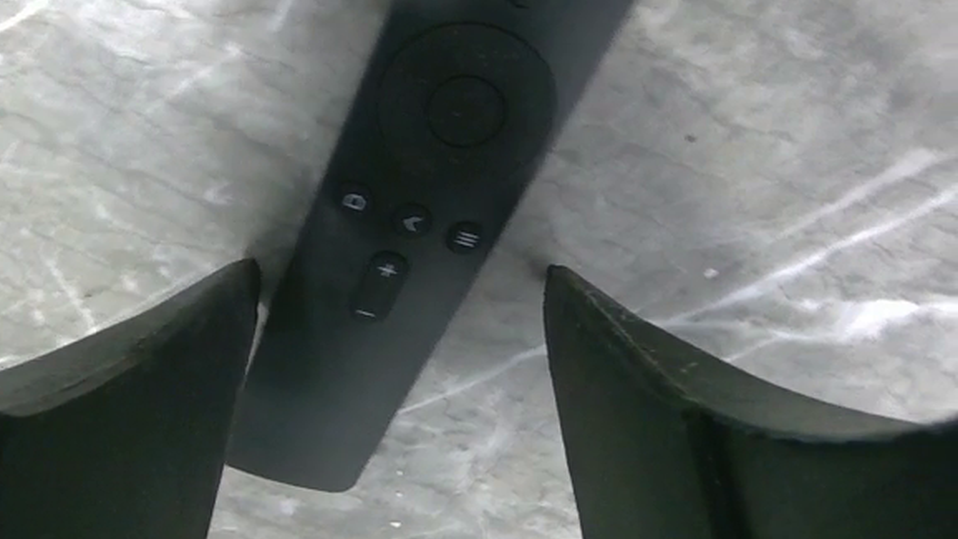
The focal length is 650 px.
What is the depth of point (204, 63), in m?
0.126
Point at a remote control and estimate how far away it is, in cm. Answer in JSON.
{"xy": [511, 5], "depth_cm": 10.9}
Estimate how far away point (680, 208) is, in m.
0.144
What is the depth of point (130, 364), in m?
0.087
